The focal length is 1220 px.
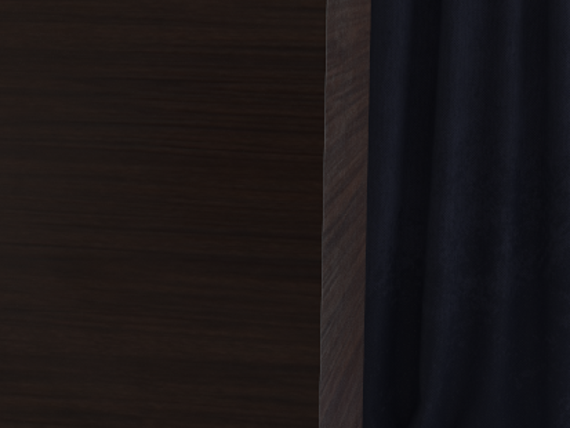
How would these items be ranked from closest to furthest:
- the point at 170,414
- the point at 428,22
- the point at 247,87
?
the point at 247,87 < the point at 170,414 < the point at 428,22

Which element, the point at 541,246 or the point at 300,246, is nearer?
the point at 300,246

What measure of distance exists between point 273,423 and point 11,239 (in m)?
0.43

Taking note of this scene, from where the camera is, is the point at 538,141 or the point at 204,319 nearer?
the point at 204,319

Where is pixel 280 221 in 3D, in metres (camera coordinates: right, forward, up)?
(-0.01, 1.62, -0.01)

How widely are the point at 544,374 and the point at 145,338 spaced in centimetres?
184

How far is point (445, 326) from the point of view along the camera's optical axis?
325 cm

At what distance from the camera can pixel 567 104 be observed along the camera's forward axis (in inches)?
121

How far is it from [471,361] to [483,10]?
93cm

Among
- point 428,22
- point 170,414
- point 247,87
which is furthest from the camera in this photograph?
point 428,22

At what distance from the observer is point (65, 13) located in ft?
5.31

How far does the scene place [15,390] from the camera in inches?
68.3

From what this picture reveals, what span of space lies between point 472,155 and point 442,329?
1.51 feet

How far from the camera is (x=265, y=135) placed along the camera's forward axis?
1.60 meters

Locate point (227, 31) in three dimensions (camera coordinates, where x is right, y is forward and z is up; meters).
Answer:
(-0.08, 1.58, 0.24)

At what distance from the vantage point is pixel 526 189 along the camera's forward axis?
127 inches

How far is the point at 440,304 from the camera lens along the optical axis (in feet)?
10.6

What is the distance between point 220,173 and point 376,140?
1592 millimetres

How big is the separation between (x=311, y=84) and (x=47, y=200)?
40 centimetres

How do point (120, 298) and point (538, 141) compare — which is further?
point (538, 141)

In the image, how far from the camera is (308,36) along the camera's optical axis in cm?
156

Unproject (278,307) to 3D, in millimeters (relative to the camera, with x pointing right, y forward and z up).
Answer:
(-8, 1640, -120)

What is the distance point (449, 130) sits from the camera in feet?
10.3
